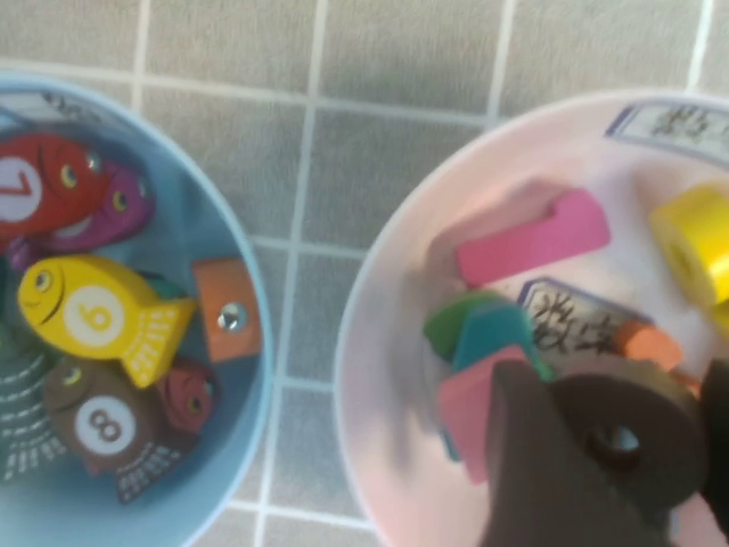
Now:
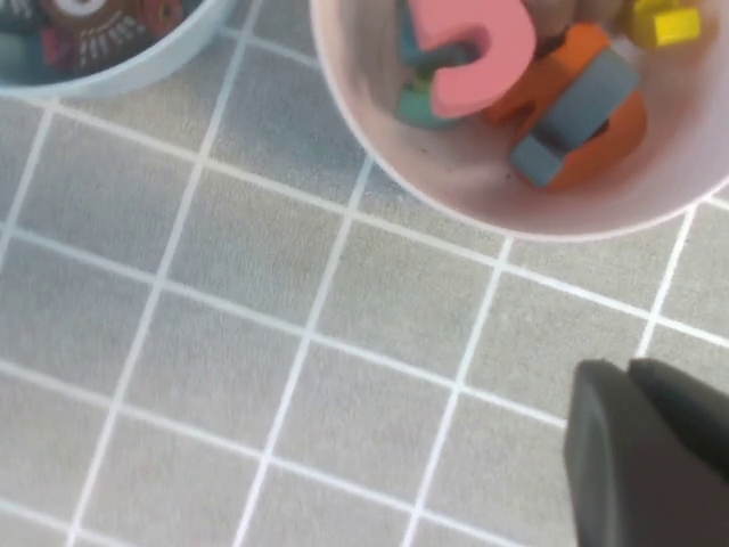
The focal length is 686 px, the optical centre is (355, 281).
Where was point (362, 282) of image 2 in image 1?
out of view
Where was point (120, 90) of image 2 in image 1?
[170, 499]
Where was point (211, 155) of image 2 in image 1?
[271, 501]
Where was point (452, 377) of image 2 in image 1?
out of view
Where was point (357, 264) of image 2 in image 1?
out of view
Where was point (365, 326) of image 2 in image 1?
out of view
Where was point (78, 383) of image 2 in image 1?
out of view
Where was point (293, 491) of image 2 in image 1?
out of view
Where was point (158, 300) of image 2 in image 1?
out of view
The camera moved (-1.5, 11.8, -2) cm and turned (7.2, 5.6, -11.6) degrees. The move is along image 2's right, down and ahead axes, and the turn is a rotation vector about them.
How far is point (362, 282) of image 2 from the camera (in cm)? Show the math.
In image 1: out of view, so can't triangulate
Depth ≈ 20.7 cm
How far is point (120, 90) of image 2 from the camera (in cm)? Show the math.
In image 1: (170, 499)
Lens distortion: small
Without the rotation = (170, 499) rotated by (-7.2, -5.6, 11.6) degrees = (32, 554)
Parallax in y = 554 − 90 = 464 px
Pixels from centre = 554 − 281 = 273 px
Depth = (focal length × move down − pixels from centre × move ahead) / parallax = (686 × 11.8 − 273 × (-2)) / 464 = (8094.8 − (-546)) / 464 = 8640.8 / 464 = 18.6 cm
